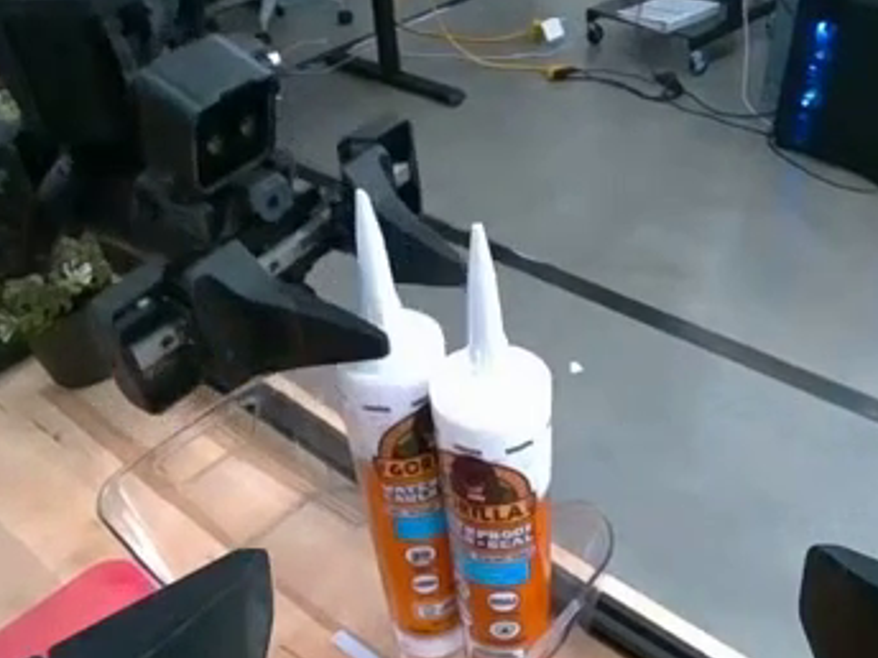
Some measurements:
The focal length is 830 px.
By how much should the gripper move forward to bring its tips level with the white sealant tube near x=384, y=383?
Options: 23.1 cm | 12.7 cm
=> 23.1 cm
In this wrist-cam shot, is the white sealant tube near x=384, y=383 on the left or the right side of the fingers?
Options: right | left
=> left
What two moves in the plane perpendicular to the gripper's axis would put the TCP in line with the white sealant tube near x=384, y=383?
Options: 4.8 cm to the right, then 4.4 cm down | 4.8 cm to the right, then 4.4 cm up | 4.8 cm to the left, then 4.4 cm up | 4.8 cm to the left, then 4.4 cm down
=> 4.8 cm to the left, then 4.4 cm down
